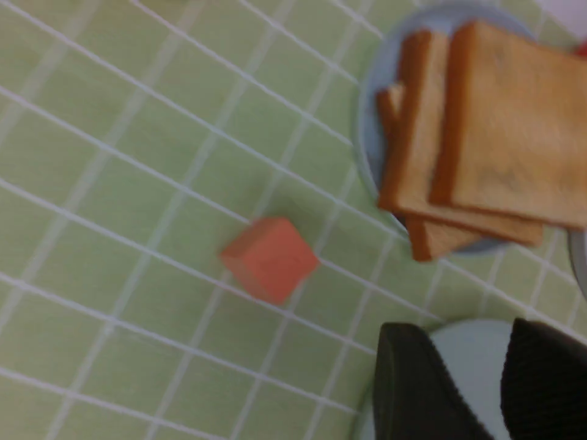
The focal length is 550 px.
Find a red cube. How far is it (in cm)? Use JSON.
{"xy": [271, 259], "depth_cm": 29.5}
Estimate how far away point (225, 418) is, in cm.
31.6
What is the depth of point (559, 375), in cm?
9.7
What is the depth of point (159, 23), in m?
0.314
